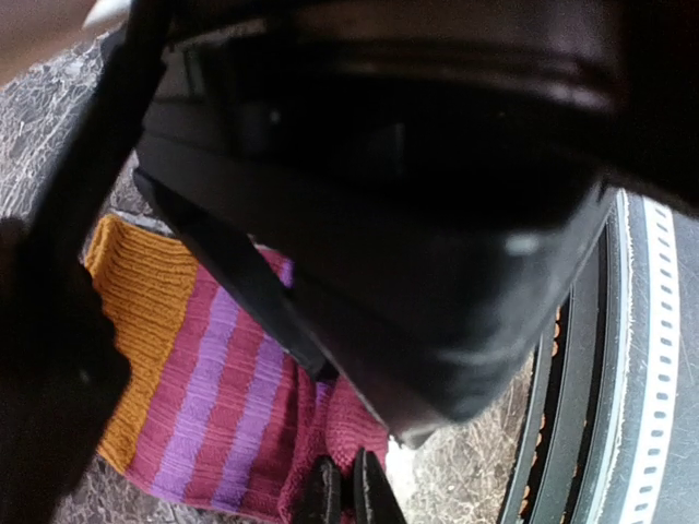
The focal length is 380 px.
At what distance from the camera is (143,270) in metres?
0.116

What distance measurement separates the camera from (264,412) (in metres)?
0.109

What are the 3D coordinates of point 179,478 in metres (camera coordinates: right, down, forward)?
(-0.050, 0.067, 0.097)

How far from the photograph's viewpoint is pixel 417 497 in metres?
0.120

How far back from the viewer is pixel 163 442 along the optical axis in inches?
3.91

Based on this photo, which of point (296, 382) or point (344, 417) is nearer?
point (344, 417)

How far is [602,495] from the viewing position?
13.1cm

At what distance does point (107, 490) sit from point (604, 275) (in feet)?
0.798

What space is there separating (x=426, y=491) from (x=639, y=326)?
0.476ft

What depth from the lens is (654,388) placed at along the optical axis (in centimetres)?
15.2

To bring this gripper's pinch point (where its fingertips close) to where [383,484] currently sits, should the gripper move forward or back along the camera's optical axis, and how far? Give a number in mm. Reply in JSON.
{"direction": "back", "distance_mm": 22}

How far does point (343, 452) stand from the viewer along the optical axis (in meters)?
0.085

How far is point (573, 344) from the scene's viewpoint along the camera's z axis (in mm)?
150

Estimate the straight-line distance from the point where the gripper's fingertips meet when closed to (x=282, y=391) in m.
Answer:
0.032

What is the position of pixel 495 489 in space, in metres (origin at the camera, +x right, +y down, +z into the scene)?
(0.064, 0.093, 0.126)

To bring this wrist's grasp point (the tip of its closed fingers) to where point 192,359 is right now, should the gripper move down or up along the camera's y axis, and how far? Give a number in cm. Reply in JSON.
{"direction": "up", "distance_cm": 2.1}

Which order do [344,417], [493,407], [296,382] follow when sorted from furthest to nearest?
1. [493,407]
2. [296,382]
3. [344,417]

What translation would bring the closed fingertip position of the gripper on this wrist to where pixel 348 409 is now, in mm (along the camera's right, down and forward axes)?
(0, -13, 3)

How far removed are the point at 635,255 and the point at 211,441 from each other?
227 mm

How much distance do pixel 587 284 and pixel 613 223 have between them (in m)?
0.049

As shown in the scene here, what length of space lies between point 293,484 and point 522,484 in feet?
0.338

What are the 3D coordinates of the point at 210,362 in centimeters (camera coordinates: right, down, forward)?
(-4.1, 3.1, 11.0)

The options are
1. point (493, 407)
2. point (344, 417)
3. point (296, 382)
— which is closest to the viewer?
point (344, 417)

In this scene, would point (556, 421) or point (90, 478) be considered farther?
point (556, 421)

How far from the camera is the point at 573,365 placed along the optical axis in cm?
14.7

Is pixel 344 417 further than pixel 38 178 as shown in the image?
No

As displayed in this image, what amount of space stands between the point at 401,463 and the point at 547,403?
0.073 metres
